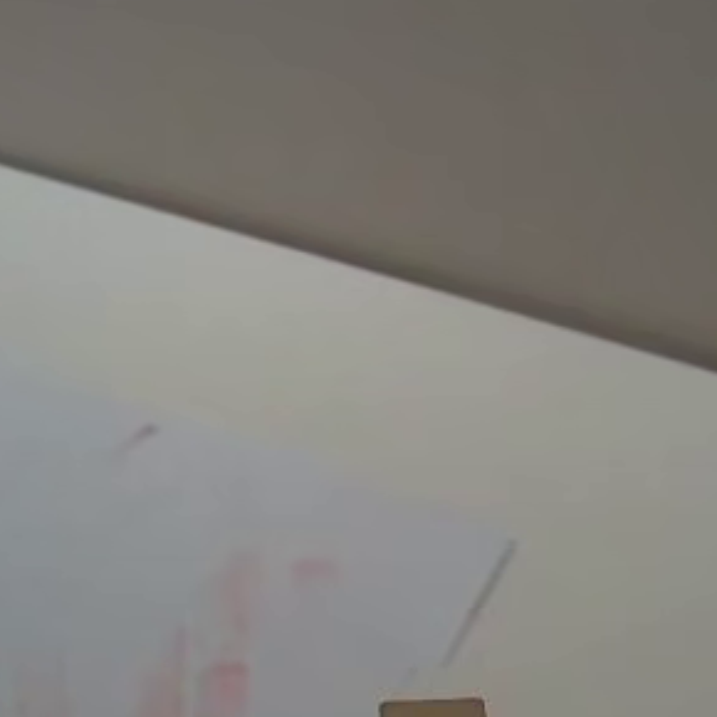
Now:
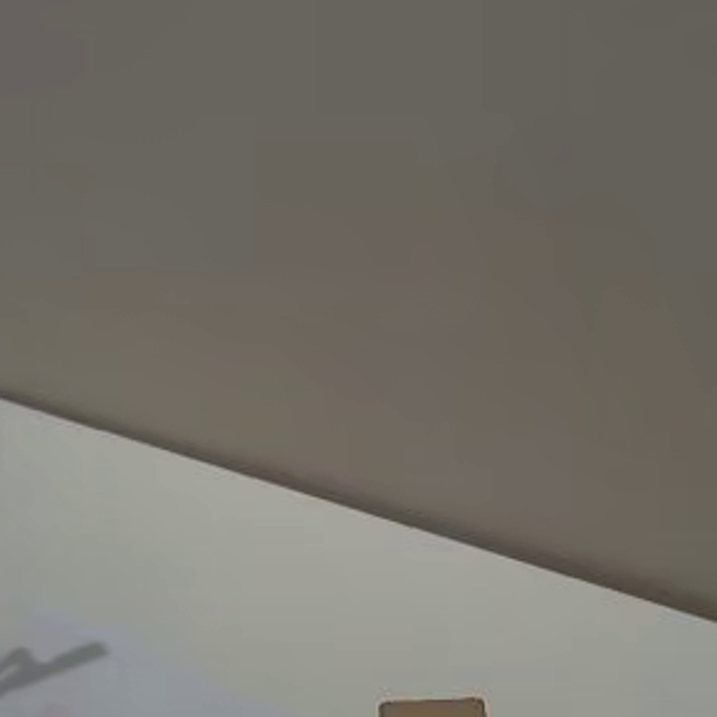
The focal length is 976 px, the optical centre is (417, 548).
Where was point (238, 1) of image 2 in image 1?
out of view
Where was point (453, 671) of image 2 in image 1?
[256, 343]
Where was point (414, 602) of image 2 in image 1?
[220, 285]
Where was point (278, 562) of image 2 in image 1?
[78, 248]
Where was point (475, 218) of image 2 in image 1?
out of view
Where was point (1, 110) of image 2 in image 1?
out of view
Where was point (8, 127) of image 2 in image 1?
out of view
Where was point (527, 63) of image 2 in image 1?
out of view
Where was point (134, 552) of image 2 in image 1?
out of view
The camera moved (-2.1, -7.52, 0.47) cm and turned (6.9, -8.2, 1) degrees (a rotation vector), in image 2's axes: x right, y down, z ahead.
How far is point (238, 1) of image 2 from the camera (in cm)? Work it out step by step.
In image 1: out of view, so can't triangulate
Depth by eye: about 33.4 cm
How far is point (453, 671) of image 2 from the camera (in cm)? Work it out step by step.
In image 1: (256, 343)
Lens distortion: small
Without the rotation = (256, 343) rotated by (-6.9, 8.2, -1) degrees = (396, 467)
Disparity in y = 467 - 671 = -204 px
Pixels from centre = 467 - 548 = -81 px
Depth = (focal length * move down - pixels from centre * move ahead) / disparity = (976 * (-7.52) - (-81) * 0.47) / (-204) = (-7339.52 - (-38.07)) / (-204) = -7301.45 / (-204) = 35.8 cm
